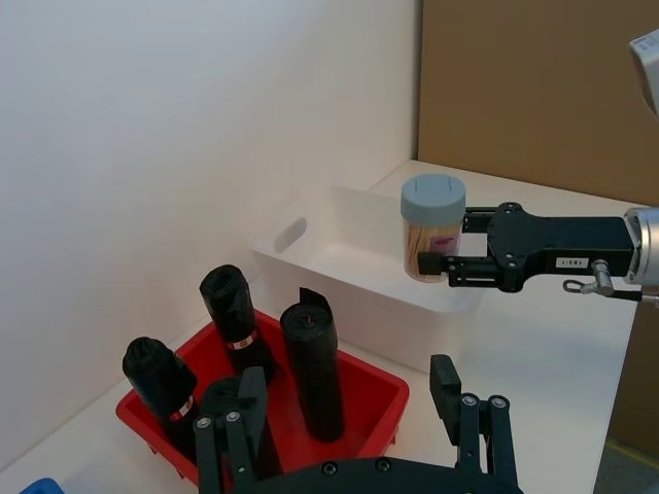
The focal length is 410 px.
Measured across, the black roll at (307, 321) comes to 3.9 centimeters.
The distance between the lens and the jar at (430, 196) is 30.6 centimeters.
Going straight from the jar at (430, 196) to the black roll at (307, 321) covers 14.3 centimeters.
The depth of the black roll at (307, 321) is 34.1 centimeters.
